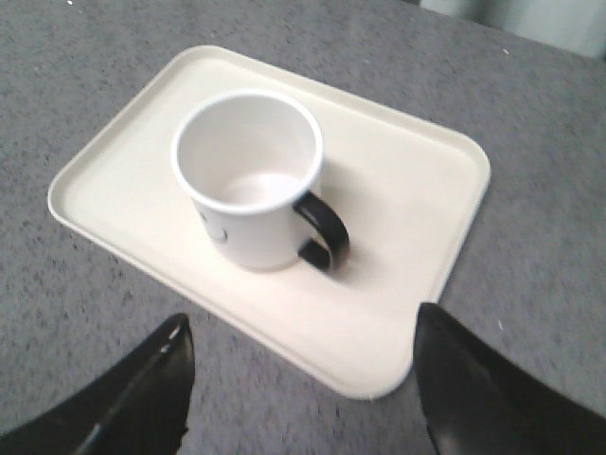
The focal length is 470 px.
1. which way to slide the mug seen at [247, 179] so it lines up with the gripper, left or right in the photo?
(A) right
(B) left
A
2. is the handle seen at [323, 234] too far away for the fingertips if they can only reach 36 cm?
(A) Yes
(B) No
B
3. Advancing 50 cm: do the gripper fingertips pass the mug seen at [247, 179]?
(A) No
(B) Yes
B
